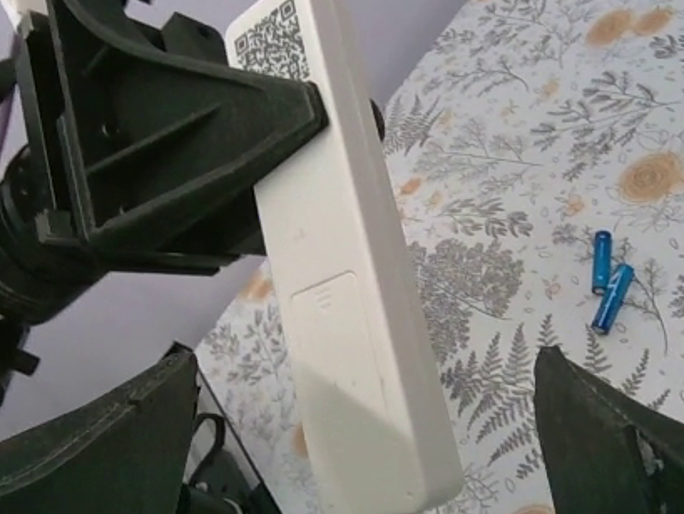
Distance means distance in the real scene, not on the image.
Based on this photo, what's the distance between the point at (x=562, y=211) and the point at (x=564, y=389)? 34.9 centimeters
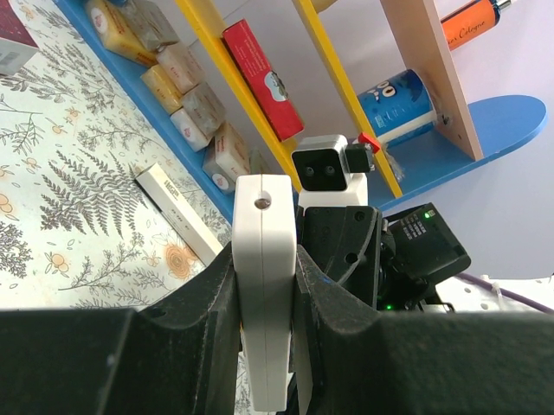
Based on this photo, what's the distance between the point at (x=379, y=26) and the point at (x=147, y=127)? 53.3 centimeters
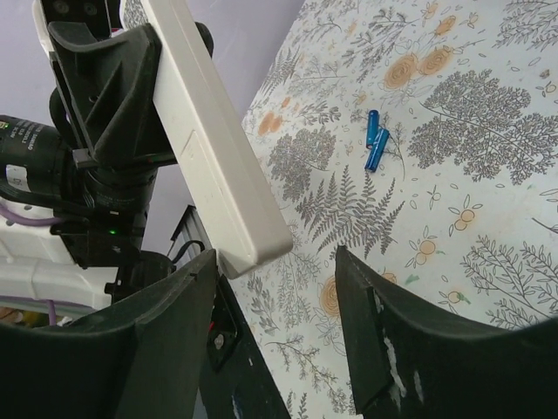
Based on this photo, what's the distance between the point at (x=187, y=276) and the point at (x=424, y=80)? 30.8 centimeters
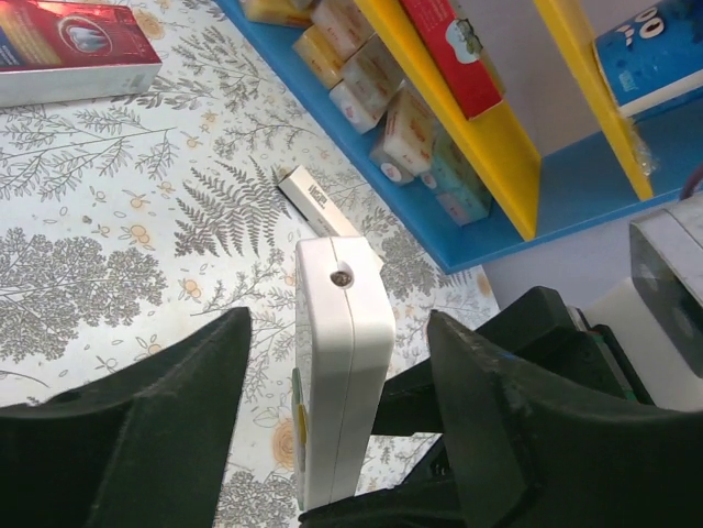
Based on this photo, what's the distance between the point at (x=181, y=354) and the point at (x=444, y=503)? 10.8 centimeters
